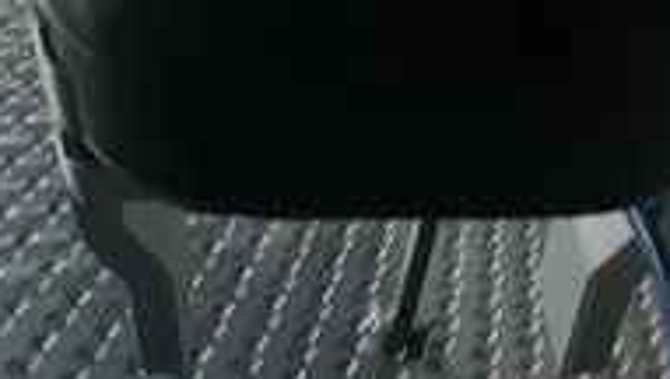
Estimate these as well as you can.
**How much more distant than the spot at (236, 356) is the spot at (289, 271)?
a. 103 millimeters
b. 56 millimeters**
b.

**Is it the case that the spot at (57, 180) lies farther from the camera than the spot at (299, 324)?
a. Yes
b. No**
a.

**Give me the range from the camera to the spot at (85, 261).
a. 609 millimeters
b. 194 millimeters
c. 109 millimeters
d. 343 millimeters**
d.

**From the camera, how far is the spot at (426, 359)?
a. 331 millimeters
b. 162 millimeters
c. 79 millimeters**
a.

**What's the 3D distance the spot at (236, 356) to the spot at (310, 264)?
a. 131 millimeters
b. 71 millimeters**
b.

